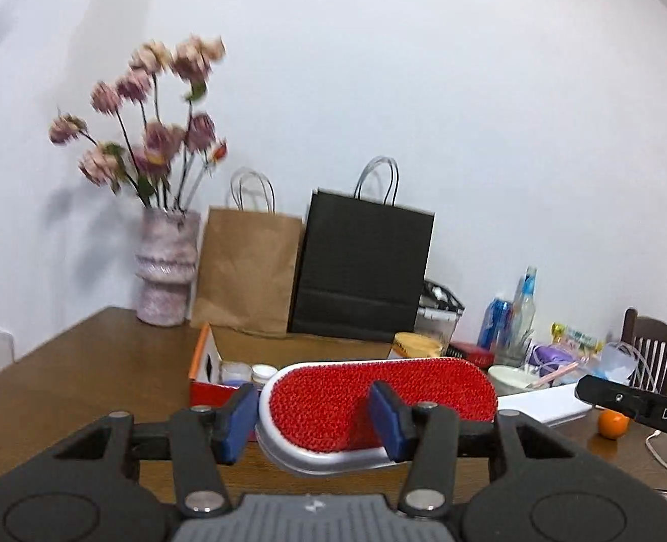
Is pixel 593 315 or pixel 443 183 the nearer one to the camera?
pixel 443 183

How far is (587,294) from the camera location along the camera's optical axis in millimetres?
966

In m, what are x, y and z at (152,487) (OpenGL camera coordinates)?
(-0.160, -0.190, -0.266)

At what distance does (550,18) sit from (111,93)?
1.219 meters

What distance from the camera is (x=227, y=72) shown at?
2.493 feet

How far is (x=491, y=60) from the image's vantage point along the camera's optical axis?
0.834 m

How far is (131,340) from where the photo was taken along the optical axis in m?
0.599

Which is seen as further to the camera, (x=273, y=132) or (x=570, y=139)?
(x=570, y=139)

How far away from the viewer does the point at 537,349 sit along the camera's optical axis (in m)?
0.754

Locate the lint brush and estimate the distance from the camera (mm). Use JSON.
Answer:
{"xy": [326, 404], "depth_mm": 148}

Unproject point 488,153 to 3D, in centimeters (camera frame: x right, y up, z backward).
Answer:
(39.1, 30.1, -86.5)

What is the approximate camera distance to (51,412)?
31.8 cm

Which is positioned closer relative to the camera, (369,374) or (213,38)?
(369,374)

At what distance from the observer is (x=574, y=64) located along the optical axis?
0.866 m

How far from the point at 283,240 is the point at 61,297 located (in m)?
0.590

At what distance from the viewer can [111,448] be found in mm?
70

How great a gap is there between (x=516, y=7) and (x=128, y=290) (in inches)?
52.21

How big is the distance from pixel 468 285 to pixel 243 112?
67.5 cm

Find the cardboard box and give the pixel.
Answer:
(207, 366)
